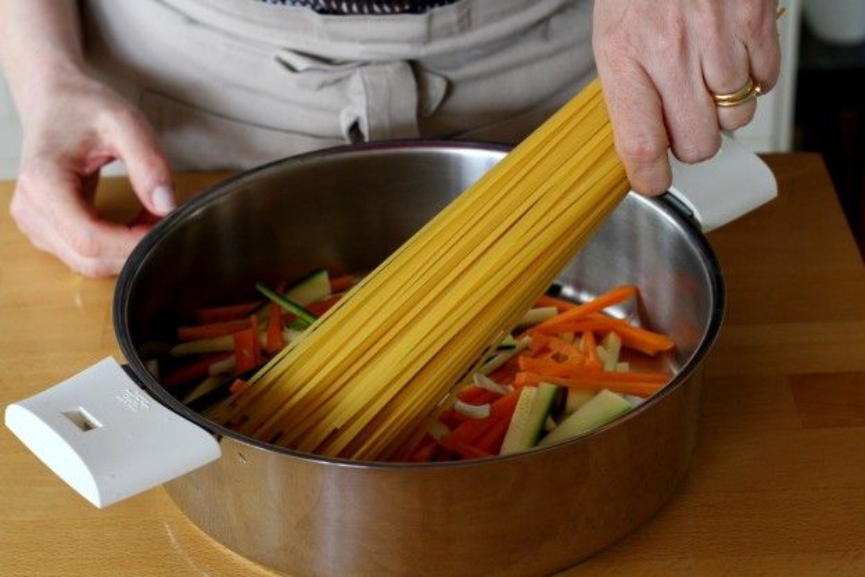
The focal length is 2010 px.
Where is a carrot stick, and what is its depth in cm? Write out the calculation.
Location: (596, 383)
Endpoints: (516, 377), (663, 387)
Size in pixels = √((663 − 516)² + (387 − 377)²) = 147 px
Real size ≈ 6.0 cm
Distance from the camera = focal length × real size / size in pixels = 2010 × 6.0 / 147 = 82.0 cm
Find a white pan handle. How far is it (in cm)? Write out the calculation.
Location: (722, 185)
Endpoints: (670, 193), (774, 175)
Size in pixels = √((774 − 670)² + (193 − 175)²) = 106 px
Real size ≈ 4.4 cm
Distance from the camera = focal length × real size / size in pixels = 2010 × 4.4 / 106 = 83.4 cm
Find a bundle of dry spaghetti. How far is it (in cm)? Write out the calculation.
Location: (438, 297)
Endpoints: (280, 444), (610, 136)
Size in pixels = √((610 − 280)² + (444 − 136)²) = 451 px
Real size ≈ 17.2 cm
Distance from the camera = focal length × real size / size in pixels = 2010 × 17.2 / 451 = 76.7 cm
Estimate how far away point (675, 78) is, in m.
0.72
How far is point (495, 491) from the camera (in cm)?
69.9
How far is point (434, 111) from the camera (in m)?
0.97
